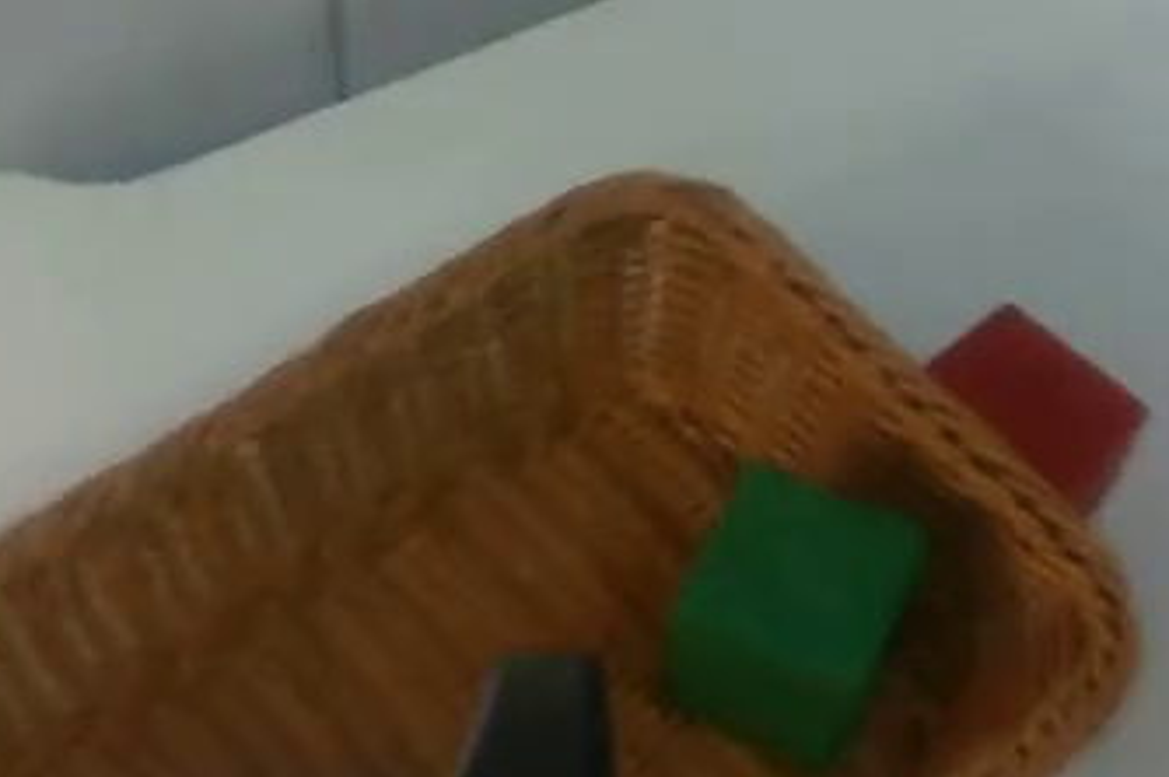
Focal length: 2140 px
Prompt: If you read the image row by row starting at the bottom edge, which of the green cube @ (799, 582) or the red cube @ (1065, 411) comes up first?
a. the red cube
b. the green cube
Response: b.

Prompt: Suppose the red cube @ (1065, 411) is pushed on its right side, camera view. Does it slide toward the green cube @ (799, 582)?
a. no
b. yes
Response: b.

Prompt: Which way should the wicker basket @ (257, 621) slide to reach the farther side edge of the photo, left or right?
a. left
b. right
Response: b.

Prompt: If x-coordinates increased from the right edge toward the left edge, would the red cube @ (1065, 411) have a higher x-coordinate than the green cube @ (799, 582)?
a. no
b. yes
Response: a.

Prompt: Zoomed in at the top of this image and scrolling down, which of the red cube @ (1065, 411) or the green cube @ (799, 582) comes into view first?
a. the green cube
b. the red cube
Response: b.

